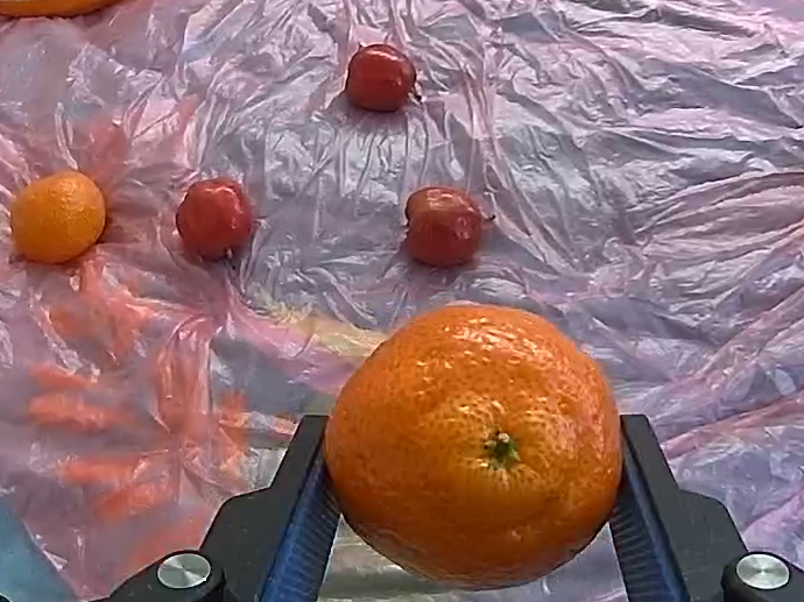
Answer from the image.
Prompt: How far does the camera sit from the pink plastic sheet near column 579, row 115? In inches, please. Just the number.
Response: 14.1

Prompt: need width of the large orange
In inches, please. Just the number.
Response: 1.6

Prompt: How far do you reckon the large orange near column 477, row 447 is from the pink plastic sheet? In inches, please. Just the number.
Response: 11.4

Prompt: Quick one: depth of the small mandarin? In inches, please. Just the number.
Response: 10.6

